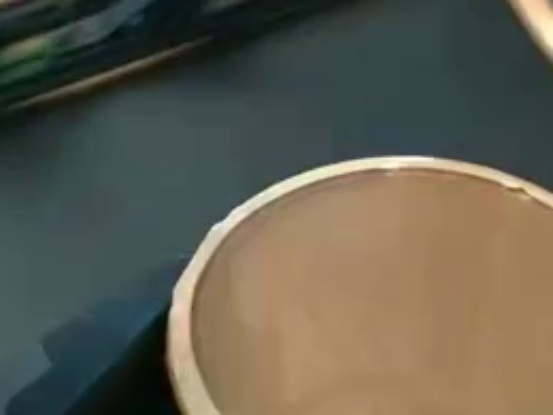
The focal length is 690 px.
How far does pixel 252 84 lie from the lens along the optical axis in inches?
15.76

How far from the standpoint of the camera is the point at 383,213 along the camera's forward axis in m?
0.102

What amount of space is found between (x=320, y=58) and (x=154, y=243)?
145 millimetres

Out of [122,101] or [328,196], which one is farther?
[122,101]

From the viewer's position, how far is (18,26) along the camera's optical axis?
0.423 m

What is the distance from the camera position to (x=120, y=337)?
79 millimetres

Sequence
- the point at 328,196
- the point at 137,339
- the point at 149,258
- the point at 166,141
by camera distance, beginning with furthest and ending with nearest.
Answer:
1. the point at 166,141
2. the point at 149,258
3. the point at 328,196
4. the point at 137,339

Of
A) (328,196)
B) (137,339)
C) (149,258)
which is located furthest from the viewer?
(149,258)

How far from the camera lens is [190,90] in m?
0.405

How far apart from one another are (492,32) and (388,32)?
0.062 m

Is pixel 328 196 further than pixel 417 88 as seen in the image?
No

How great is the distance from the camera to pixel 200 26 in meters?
0.419

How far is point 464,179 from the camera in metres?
0.098

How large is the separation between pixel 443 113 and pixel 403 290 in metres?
0.279

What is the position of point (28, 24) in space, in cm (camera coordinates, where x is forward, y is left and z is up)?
(42.4, 14.9, 11.1)

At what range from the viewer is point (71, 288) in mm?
347

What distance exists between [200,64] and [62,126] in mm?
87

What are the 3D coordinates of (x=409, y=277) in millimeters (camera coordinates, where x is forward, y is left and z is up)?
(106, -21, -11)

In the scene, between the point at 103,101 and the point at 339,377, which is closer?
the point at 339,377

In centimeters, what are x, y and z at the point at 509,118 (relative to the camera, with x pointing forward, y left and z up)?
(36.0, -12.6, 4.8)

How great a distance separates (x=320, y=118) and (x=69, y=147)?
0.141 meters

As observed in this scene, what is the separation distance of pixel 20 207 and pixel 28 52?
10.0 centimetres

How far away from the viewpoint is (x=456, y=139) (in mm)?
359
